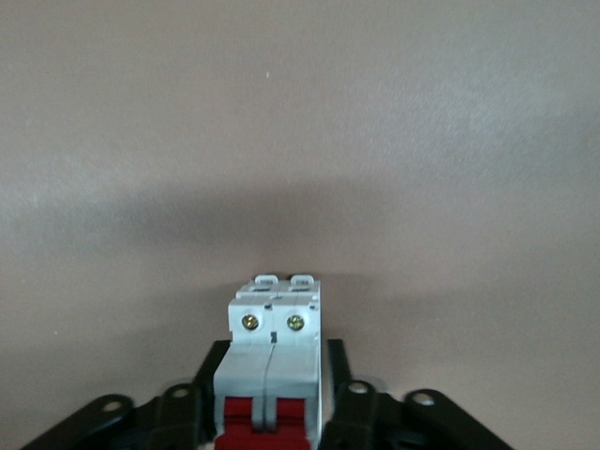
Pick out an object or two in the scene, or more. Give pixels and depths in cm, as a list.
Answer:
- breaker (273, 362): 13.1 cm

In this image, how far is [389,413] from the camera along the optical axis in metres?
0.109

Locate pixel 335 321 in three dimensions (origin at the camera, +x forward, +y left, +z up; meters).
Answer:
(0.182, -0.016, -0.047)

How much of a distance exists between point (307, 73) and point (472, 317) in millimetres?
141

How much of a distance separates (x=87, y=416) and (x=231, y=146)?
12.0cm

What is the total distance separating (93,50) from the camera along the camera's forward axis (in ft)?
0.562

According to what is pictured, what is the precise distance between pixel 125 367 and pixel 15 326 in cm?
6.4

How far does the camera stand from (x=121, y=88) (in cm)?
17.3

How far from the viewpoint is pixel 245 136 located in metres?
0.172

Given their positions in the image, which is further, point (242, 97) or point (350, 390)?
point (242, 97)

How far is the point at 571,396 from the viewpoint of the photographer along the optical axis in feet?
0.586

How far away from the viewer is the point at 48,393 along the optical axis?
0.199 m

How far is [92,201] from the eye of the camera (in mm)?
182

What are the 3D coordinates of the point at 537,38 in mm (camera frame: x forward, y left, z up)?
(157, -103, 82)

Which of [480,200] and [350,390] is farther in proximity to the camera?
[480,200]

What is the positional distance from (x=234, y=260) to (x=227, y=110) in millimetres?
72

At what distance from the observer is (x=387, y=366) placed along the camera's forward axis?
0.601ft

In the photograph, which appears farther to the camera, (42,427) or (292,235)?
(42,427)
